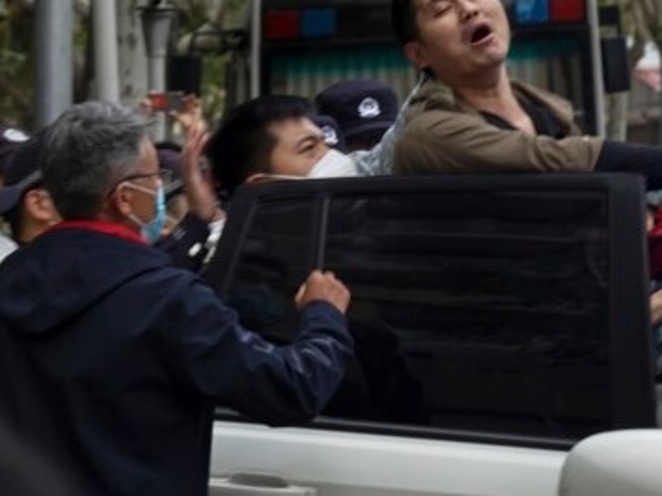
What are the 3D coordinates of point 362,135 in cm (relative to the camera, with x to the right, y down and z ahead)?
(10, -34, 688)

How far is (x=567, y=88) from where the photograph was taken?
1463 cm

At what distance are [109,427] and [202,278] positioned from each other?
49 cm

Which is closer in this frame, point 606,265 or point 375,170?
point 606,265

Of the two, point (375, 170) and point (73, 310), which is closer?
point (73, 310)

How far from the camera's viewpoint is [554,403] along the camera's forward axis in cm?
398

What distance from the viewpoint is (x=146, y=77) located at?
15992 mm

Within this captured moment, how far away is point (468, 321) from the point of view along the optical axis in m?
4.09

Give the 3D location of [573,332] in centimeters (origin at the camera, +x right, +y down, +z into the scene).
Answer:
(42, 15, 399)

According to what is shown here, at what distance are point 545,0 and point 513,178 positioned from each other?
10682 mm

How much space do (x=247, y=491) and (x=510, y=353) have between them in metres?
0.55

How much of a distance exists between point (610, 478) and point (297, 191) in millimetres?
1337

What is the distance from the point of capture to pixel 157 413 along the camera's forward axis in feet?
12.7

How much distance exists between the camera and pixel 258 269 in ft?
14.3

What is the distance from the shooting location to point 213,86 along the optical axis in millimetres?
37184

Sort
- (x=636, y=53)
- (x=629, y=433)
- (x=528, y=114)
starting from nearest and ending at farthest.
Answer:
(x=629, y=433)
(x=528, y=114)
(x=636, y=53)

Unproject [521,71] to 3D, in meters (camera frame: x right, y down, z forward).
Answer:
(1.21, -1.12, 14.56)

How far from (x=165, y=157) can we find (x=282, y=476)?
292 cm

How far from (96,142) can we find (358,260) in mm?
536

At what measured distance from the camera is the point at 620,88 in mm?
14907

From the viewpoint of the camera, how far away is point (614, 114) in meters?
29.7

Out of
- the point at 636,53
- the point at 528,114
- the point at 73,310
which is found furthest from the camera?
the point at 636,53

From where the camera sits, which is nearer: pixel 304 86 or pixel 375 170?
pixel 375 170
